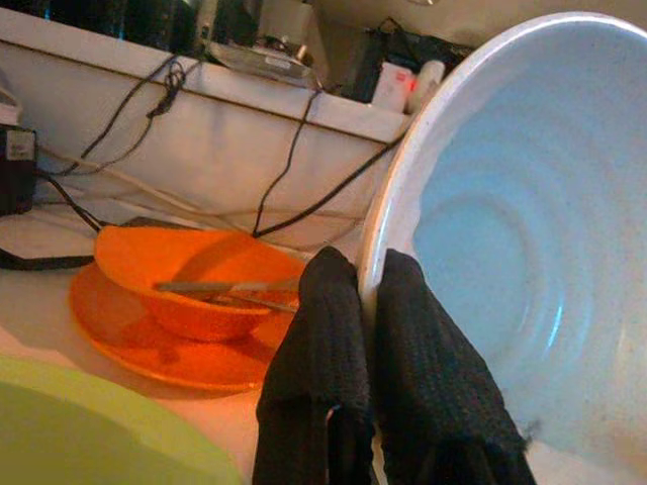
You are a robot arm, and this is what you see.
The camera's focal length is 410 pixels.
What's the range from the camera to point (290, 346)?
[A] 6.5 centimeters
[B] 3.9 centimeters
A
Along the viewing direction, how far away is point (66, 390)?
[A] 13.2 centimeters
[B] 7.3 centimeters
[C] 24.1 centimeters
[D] 4.0 centimeters
C
Point (570, 326) is how far from point (290, 346)?
[A] 28.5 centimeters
[B] 59.5 centimeters
[C] 124.1 centimeters
[D] 13.7 centimeters
D
What is the distance between the camera and point (583, 149)?
[A] 23.0 centimeters
[B] 14.1 centimeters
B
How far apart, point to point, are point (583, 149) and point (66, 390)?
[A] 29.2 centimeters
[B] 17.2 centimeters
A
Say how far point (502, 180) is from point (347, 157).
[A] 37.8 centimeters
[B] 54.8 centimeters
[C] 115.3 centimeters
[D] 79.5 centimeters
A
Which is closest to the camera between point (566, 199) and point (347, 157)?
[A] point (347, 157)
[B] point (566, 199)
B
In this picture, how far from the camera is point (570, 326)?
[A] 121.0 centimeters
[B] 31.1 centimeters
[C] 15.8 centimeters
[D] 61.4 centimeters
C
